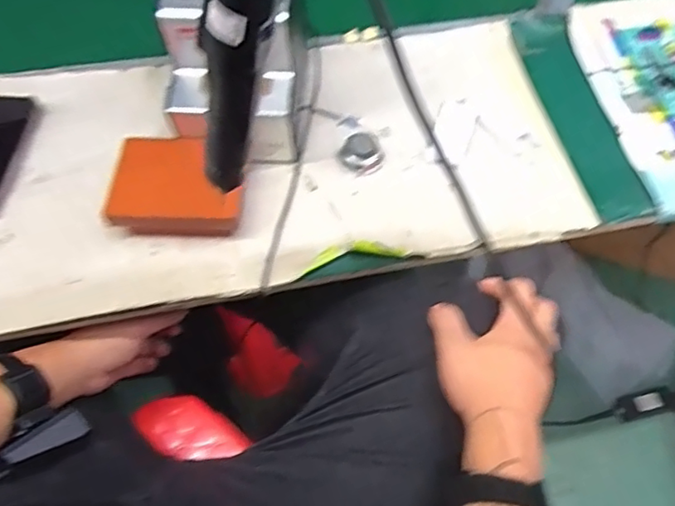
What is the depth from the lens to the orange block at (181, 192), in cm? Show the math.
Edge pixels: (108, 191), (242, 190)
True size across the view ≈ 14.1 cm
Apparent size = √((242 - 108)² + (191 - 190)²) = 134 px
Focal length ≈ 590 px
Depth = focal length · true size / apparent size = 590 · 14.1 / 134 = 62.1 cm
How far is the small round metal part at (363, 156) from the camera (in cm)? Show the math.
Edge pixels: (339, 162), (378, 142)
True size across the view ≈ 4.9 cm
Apparent size = √((378 - 339)² + (162 - 142)²) = 44 px
Depth = focal length · true size / apparent size = 590 · 4.9 / 44 = 65.7 cm
